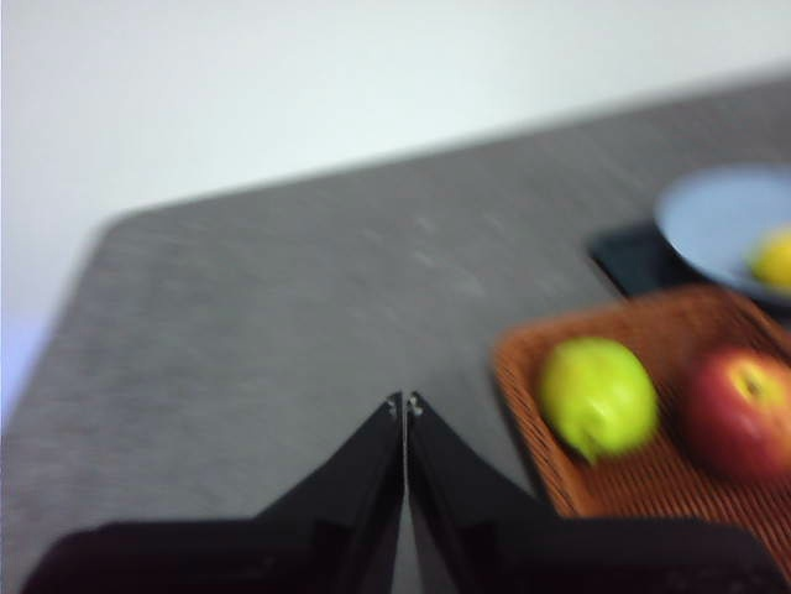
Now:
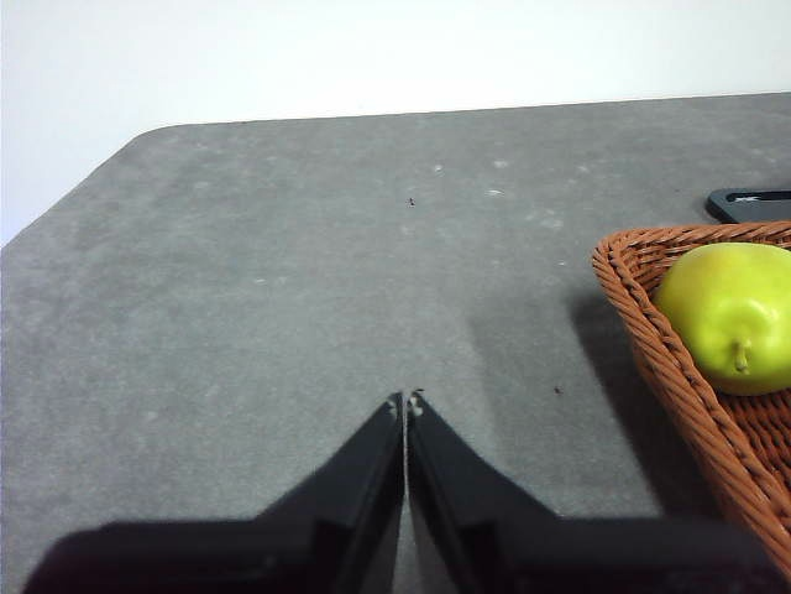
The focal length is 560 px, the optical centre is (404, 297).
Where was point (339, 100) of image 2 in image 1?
[277, 170]
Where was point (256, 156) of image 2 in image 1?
[213, 243]
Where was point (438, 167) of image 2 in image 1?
[373, 235]
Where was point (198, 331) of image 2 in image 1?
[205, 443]
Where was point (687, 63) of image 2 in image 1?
[576, 91]
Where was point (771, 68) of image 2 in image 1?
[649, 83]
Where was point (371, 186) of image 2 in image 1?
[319, 266]
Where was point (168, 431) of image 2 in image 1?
hidden
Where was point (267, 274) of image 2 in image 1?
[249, 377]
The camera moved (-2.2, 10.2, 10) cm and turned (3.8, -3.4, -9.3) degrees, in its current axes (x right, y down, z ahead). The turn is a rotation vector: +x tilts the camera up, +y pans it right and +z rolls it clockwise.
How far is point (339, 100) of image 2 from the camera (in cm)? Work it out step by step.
Same point in image 1: (277, 170)
Lens distortion: small
With the camera's turn undone = (277, 170) rotated by (-3.8, 3.4, 9.3) degrees = (331, 194)
Shift in y = 194 − 100 = 94 px
Pixels from centre = 194 − 297 = -103 px
Depth = (focal length × move down − pixels from centre × move ahead) / shift = (560 × 10.2 − (-103) × 10) / 94 = (5712 − (-1030)) / 94 = 6742 / 94 = 71.7 cm
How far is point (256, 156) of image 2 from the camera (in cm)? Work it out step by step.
Same point in image 1: (213, 243)
Lens distortion: small
With the camera's turn undone = (213, 243) rotated by (-3.8, 3.4, 9.3) degrees = (258, 254)
Shift in y = 254 − 156 = 98 px
Pixels from centre = 254 − 297 = -43 px
Depth = (focal length × move down − pixels from centre × move ahead) / shift = (560 × 10.2 − (-43) × 10) / 98 = (5712 − (-430)) / 98 = 6142 / 98 = 62.7 cm
